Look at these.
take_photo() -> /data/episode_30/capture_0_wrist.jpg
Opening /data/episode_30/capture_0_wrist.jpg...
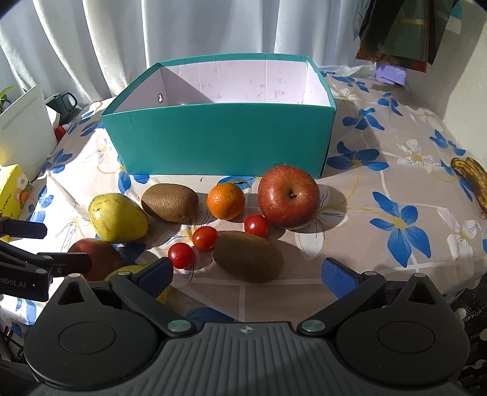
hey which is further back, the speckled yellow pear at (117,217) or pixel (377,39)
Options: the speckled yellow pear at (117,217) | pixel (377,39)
pixel (377,39)
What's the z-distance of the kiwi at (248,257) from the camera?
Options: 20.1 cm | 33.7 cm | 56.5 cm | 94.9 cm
20.1 cm
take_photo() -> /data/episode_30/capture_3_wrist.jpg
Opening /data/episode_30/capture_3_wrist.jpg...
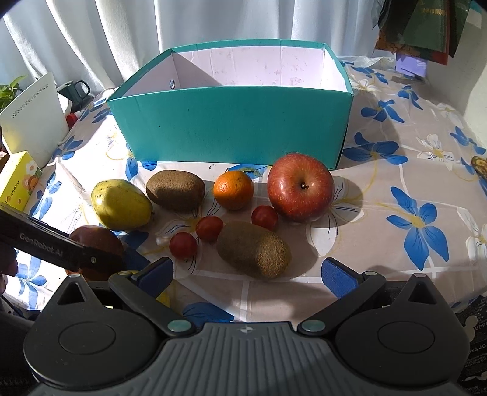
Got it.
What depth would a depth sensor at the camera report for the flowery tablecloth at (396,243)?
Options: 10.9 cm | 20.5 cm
20.5 cm
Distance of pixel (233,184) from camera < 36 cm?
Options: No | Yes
Yes
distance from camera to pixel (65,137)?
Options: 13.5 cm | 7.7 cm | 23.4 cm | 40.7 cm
40.7 cm
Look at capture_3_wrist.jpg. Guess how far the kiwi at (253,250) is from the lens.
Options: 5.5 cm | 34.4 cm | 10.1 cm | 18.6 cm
18.6 cm
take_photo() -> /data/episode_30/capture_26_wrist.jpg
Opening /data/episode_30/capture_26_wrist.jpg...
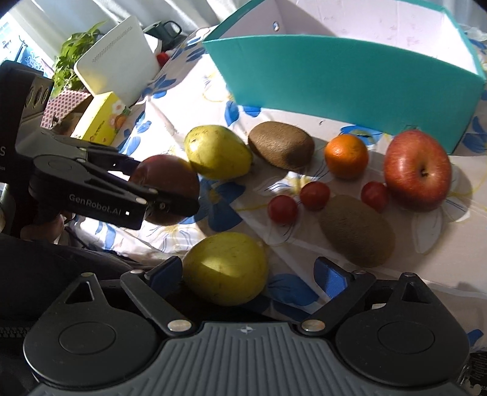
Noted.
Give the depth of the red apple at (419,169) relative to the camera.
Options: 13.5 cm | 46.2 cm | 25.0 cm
13.5 cm
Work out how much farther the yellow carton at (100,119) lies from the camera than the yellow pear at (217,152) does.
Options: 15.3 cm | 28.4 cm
15.3 cm
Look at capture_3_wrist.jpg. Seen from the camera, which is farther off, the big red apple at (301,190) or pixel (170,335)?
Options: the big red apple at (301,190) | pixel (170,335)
the big red apple at (301,190)
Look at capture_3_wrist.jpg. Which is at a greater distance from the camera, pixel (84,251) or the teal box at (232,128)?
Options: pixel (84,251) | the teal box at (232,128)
the teal box at (232,128)
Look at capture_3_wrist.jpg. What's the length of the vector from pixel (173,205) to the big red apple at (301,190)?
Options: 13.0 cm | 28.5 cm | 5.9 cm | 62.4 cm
13.0 cm
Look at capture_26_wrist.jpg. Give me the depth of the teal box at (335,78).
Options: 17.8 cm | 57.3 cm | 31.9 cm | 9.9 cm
17.8 cm
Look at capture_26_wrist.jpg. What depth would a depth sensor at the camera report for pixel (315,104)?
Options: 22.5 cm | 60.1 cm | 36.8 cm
22.5 cm
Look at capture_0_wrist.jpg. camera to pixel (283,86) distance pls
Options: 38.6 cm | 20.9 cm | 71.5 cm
38.6 cm
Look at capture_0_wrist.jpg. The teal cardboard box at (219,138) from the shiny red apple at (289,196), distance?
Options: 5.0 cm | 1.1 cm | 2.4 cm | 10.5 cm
10.5 cm
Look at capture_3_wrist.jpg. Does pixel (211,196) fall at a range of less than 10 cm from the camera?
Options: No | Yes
No
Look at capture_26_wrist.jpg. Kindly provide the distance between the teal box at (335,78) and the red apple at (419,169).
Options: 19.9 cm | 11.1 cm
11.1 cm
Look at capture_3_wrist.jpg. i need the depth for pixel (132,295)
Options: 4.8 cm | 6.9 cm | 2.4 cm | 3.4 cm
6.9 cm
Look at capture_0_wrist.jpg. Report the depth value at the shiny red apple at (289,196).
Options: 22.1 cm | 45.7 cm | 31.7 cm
22.1 cm
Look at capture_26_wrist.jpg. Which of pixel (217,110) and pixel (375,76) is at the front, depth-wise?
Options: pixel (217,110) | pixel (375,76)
pixel (375,76)
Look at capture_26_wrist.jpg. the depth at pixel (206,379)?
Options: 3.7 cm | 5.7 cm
3.7 cm
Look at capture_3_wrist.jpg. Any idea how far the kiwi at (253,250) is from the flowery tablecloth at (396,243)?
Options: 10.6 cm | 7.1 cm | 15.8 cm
15.8 cm
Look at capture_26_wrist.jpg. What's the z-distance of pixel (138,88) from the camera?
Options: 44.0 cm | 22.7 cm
44.0 cm
